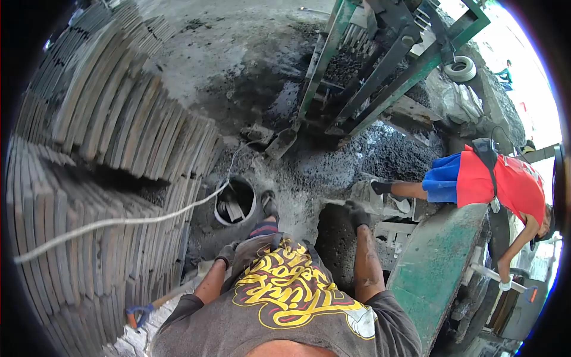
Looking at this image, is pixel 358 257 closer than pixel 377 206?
Yes

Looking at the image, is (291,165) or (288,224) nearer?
(288,224)

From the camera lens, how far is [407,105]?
82.7 centimetres

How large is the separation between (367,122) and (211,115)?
4.212 ft

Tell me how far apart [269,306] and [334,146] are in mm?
1504

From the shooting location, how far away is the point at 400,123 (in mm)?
943

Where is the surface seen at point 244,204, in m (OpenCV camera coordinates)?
(-0.272, 0.098, 1.174)

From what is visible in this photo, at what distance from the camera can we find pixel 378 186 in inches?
46.02

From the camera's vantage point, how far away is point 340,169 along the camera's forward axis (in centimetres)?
154.9

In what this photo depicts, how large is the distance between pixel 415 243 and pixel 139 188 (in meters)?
1.694

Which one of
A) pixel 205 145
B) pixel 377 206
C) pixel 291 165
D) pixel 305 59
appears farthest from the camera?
pixel 305 59

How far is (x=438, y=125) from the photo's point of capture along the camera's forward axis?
1855 millimetres

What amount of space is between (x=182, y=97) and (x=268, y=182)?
1.262 metres

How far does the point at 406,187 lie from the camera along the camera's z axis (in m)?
0.965

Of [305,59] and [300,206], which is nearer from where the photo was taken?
[300,206]

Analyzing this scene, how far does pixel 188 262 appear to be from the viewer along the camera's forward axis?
1231 millimetres

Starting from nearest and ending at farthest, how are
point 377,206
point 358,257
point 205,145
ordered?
point 358,257
point 205,145
point 377,206

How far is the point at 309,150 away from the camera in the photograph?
5.097 feet

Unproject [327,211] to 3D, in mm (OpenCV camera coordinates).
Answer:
(421, 223, 1858)

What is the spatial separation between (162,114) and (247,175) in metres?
0.926

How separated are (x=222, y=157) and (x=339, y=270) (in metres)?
1.591

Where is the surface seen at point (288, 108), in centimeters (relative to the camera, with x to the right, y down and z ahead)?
(2.2, -74.8, 158.6)

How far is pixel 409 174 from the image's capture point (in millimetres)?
1576
